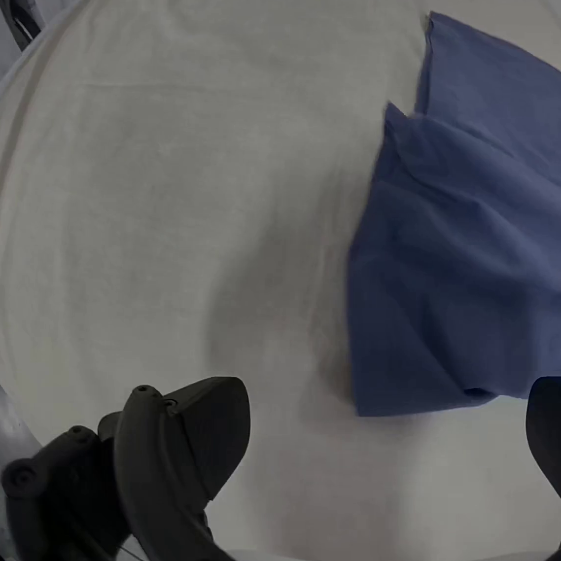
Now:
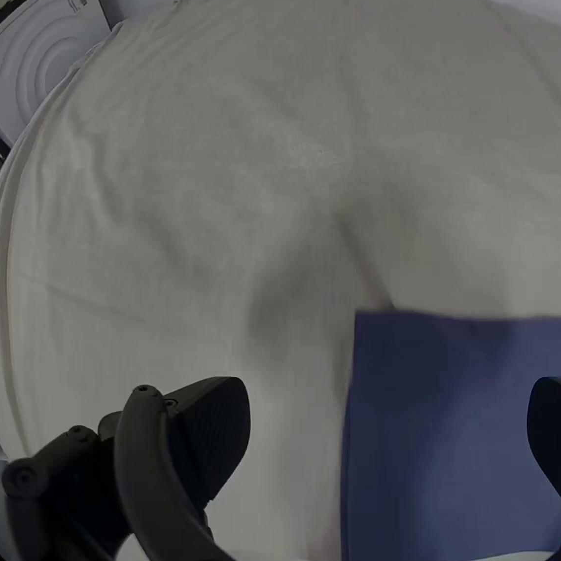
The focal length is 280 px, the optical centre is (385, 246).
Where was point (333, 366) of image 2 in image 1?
[375, 133]
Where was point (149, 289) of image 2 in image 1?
[214, 76]
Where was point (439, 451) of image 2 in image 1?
[454, 215]
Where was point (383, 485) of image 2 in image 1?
[404, 236]
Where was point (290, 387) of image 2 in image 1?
[335, 141]
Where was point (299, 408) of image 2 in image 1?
[340, 156]
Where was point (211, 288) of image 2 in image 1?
[280, 77]
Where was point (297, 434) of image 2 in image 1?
[332, 177]
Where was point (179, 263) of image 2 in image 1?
[251, 63]
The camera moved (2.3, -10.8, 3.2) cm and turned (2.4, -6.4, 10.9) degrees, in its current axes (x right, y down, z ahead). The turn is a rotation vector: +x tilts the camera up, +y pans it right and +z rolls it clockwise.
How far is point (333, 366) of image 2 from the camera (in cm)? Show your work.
Same point in image 1: (375, 133)
Lens distortion: too large to triangulate
Estimated depth ≈ 11.5 cm
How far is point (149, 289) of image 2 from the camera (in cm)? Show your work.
Same point in image 1: (214, 76)
Lens distortion: too large to triangulate
Estimated depth ≈ 12.4 cm
